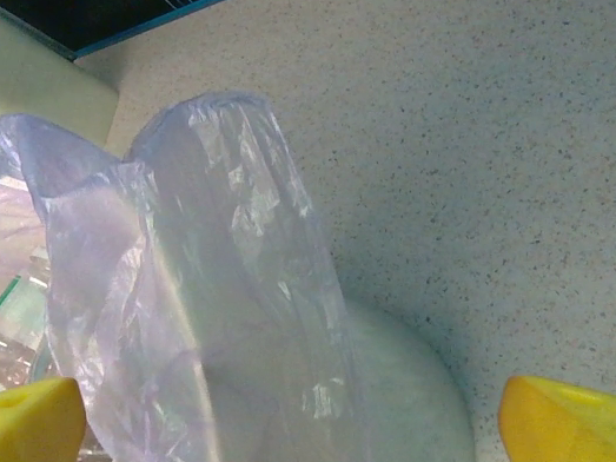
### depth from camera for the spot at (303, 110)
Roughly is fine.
That's 51 centimeters.

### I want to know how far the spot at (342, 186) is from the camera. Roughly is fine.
I'd estimate 46 centimeters.

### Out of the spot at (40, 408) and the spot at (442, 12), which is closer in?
Closer: the spot at (40, 408)

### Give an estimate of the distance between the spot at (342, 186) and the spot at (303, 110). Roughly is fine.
That's roughly 11 centimeters.

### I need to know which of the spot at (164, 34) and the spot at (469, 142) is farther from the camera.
The spot at (164, 34) is deeper.

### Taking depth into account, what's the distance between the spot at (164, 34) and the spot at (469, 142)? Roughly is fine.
Roughly 52 centimeters.

